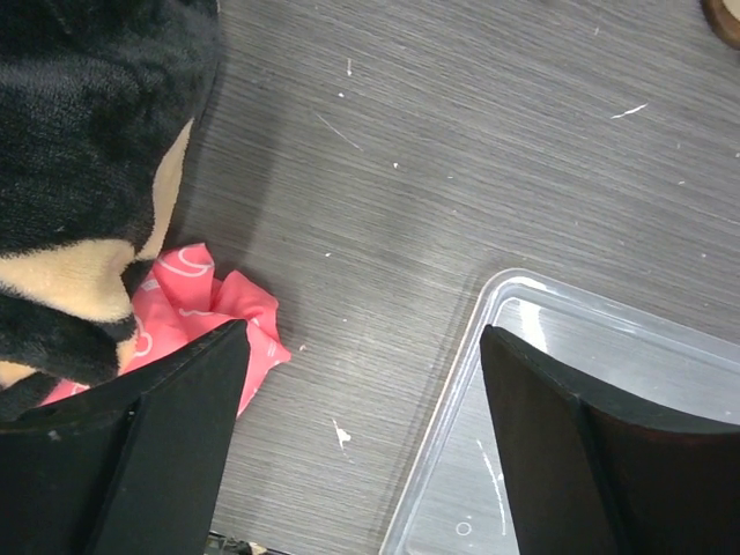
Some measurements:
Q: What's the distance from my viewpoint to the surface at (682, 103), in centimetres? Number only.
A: 29.9
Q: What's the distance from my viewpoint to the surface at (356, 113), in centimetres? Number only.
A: 28.9
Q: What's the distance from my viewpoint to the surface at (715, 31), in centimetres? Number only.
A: 29.3
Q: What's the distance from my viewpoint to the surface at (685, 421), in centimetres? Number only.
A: 7.2
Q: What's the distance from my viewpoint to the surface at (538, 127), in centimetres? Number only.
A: 29.6
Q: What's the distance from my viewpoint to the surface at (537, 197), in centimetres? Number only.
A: 30.2
